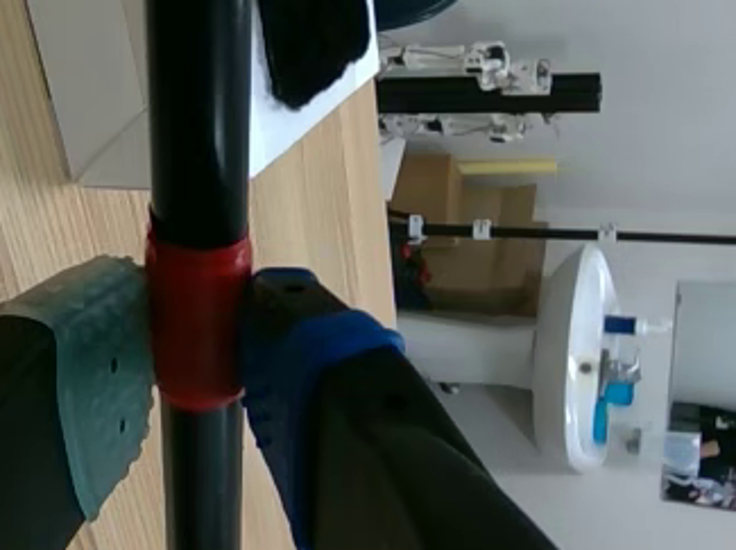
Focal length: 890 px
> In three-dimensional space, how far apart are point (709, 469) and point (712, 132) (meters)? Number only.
1.00
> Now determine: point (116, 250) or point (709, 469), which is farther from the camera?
point (709, 469)
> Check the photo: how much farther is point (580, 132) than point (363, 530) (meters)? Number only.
2.32
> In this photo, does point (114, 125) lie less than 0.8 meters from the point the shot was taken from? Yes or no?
yes
